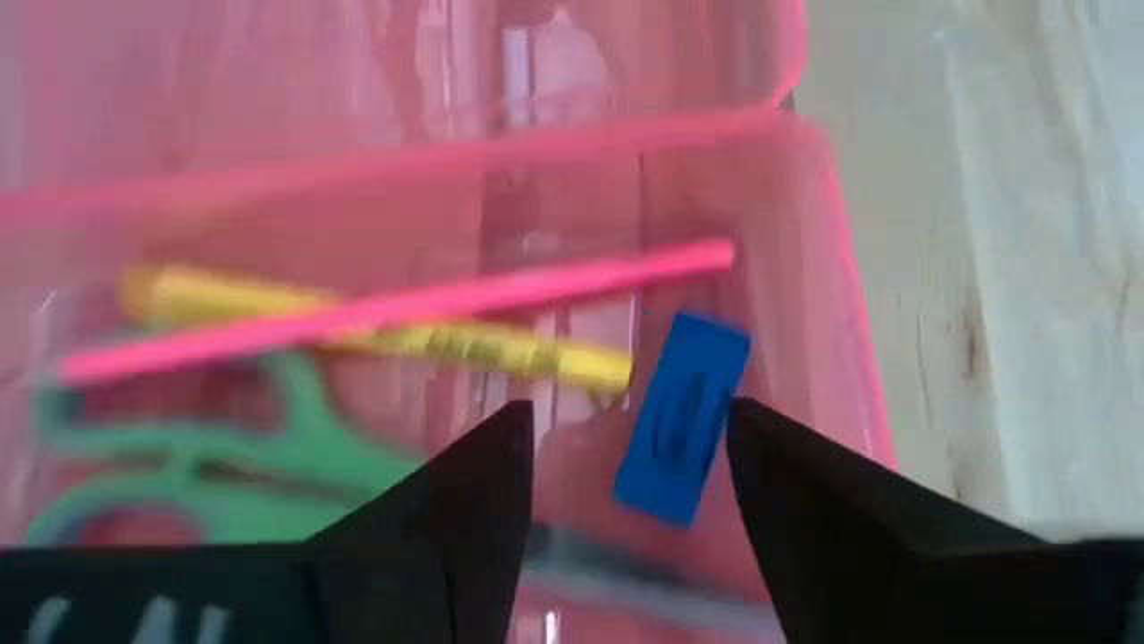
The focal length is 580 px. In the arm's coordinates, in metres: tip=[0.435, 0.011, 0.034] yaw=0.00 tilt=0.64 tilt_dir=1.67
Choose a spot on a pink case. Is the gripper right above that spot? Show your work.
Pink case: pixel (826, 269)
Spot straight below the gripper: (636, 433)
Error right in the picture ~ 0.049 m
Error up in the picture ~ 0.041 m
Picture right, in the arm's axes = (cos(yaw), sin(yaw)) = (cos(0.00), sin(0.00)) = (1.000, 0.000)
Picture up, in the arm's axes = (-sin(yaw), cos(yaw)) = (0.000, 1.000)
Move = error right * picture right + error up * picture up = 0.049 * (1.000, 0.000) + 0.041 * (0.000, 1.000) = (0.049, 0.041) m
New position = tip + move = (0.435, 0.011) + (0.049, 0.041) = (0.484, 0.052) m
Distance to move = sqrt(0.049**2 + 0.041**2) = 0.064 m
Lined up (within 0.02 m)? 0.064 >= 0.02, so no
